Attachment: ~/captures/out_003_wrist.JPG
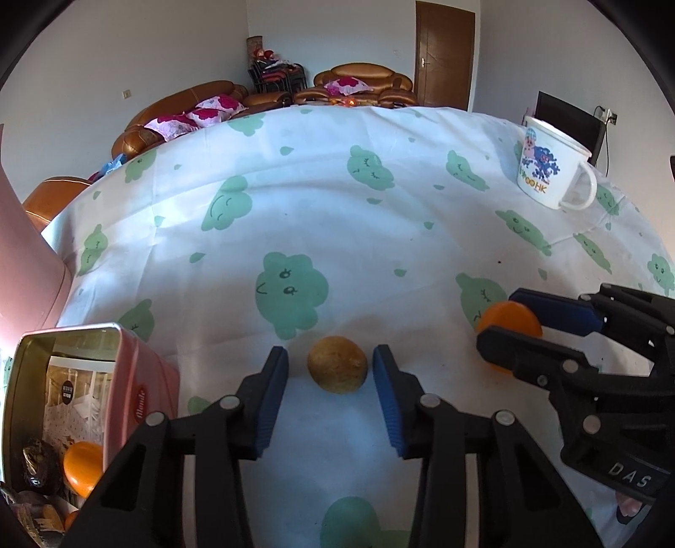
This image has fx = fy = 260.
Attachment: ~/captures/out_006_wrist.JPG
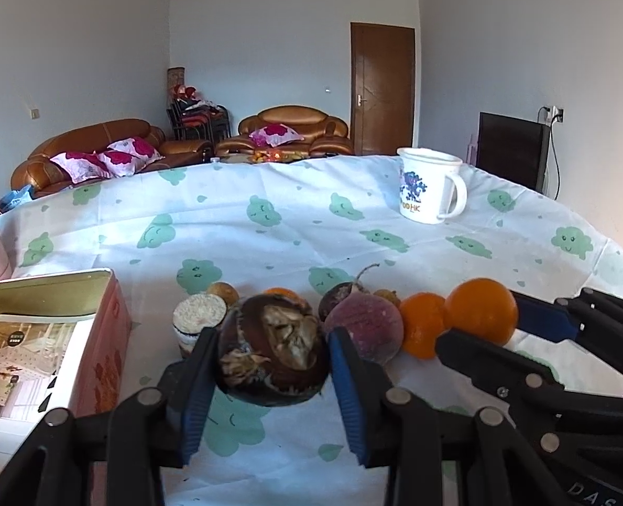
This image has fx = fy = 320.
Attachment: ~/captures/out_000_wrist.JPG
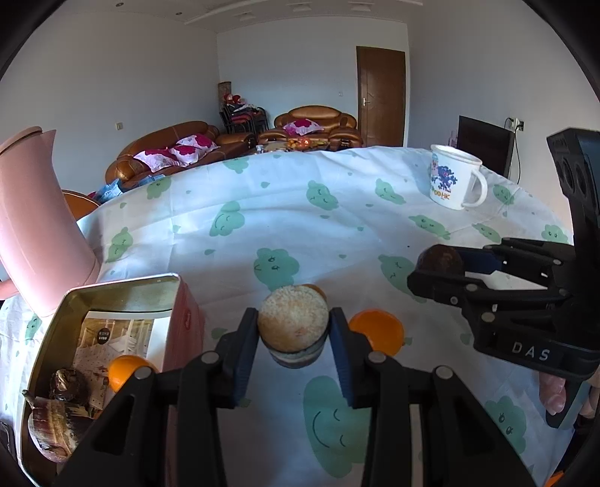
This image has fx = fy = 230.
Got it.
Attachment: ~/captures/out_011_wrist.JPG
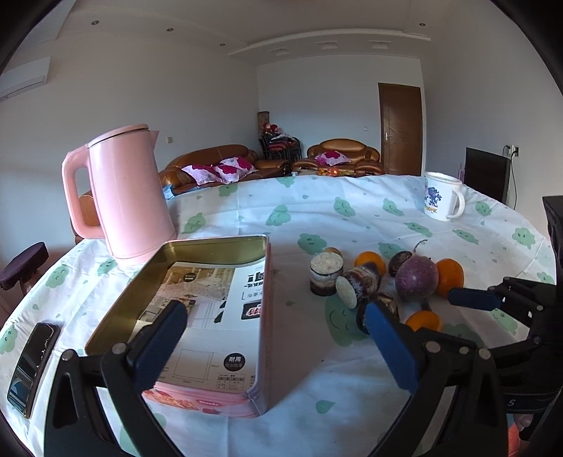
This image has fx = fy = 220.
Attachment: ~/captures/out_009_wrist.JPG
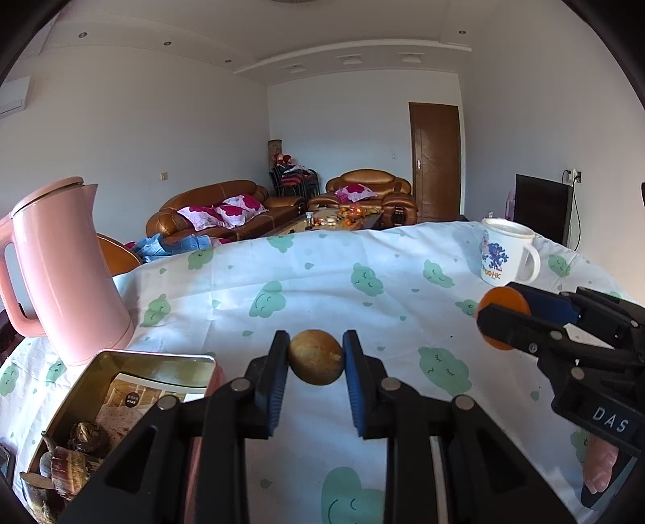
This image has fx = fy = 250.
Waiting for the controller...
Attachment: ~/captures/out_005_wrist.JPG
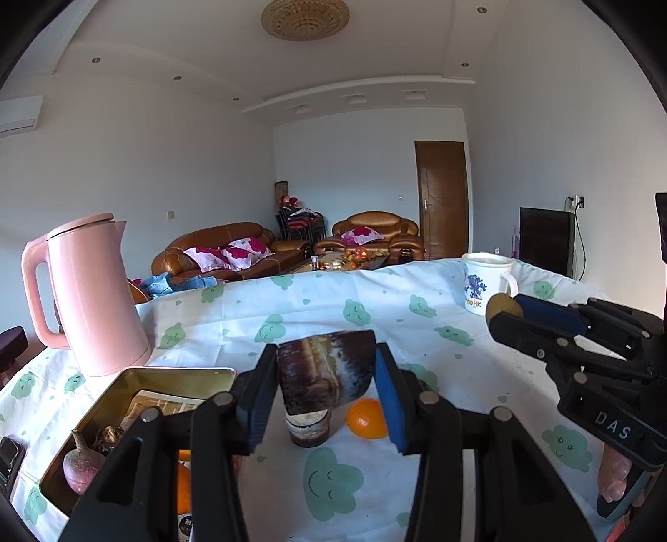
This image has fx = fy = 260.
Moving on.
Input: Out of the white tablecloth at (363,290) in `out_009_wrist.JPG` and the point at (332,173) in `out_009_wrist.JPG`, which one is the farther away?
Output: the point at (332,173) in `out_009_wrist.JPG`
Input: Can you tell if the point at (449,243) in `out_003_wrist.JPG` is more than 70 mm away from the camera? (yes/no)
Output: yes
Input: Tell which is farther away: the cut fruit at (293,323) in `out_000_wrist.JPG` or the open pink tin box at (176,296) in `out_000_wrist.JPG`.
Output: the open pink tin box
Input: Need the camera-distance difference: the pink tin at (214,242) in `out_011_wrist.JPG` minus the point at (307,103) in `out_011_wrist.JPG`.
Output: approximately -3491 mm
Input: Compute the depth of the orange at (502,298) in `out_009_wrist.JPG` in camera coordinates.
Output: approximately 112 mm
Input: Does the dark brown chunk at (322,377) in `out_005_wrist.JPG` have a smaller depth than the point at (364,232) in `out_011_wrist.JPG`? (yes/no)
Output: yes
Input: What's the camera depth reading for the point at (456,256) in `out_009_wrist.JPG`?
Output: approximately 386 mm
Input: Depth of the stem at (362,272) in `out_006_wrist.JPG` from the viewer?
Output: approximately 309 mm
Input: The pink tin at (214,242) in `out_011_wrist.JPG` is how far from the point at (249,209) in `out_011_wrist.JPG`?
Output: approximately 183 mm
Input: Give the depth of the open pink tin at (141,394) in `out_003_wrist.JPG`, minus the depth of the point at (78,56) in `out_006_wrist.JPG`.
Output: -2038 mm
